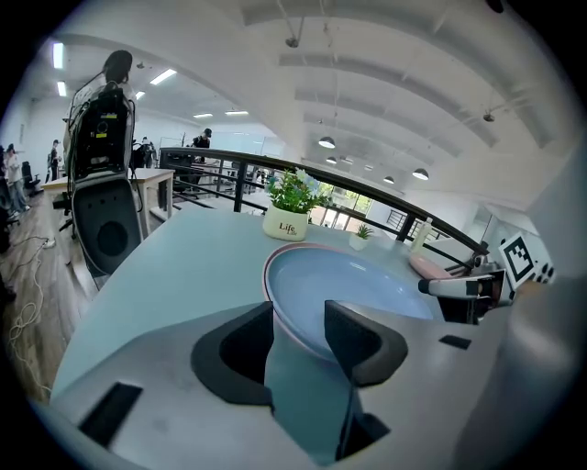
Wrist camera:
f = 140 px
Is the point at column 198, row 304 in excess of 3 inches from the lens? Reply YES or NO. YES.
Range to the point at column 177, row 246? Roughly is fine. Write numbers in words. Eight inches.
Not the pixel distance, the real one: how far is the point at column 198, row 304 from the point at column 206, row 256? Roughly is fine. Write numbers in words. Four inches.
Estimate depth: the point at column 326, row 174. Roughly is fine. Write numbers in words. Thirty-six inches.
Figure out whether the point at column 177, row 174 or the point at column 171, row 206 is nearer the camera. The point at column 171, row 206.
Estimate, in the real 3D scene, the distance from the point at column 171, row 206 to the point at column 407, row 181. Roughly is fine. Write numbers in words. Three hundred twenty-eight inches.
